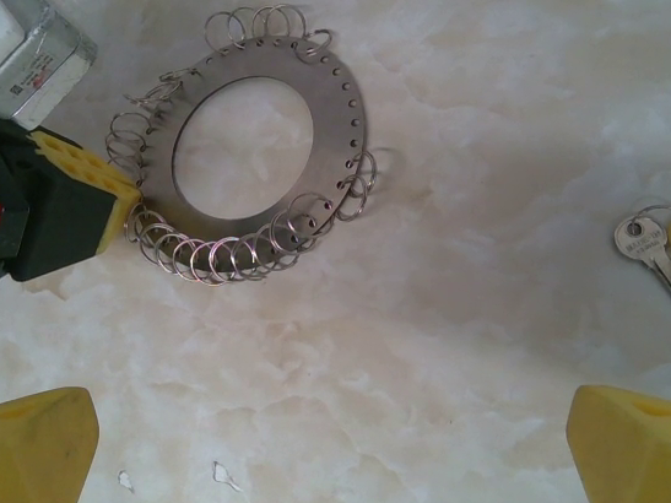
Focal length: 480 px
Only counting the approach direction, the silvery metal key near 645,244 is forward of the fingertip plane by 10 centimetres.
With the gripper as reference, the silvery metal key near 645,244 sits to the right.
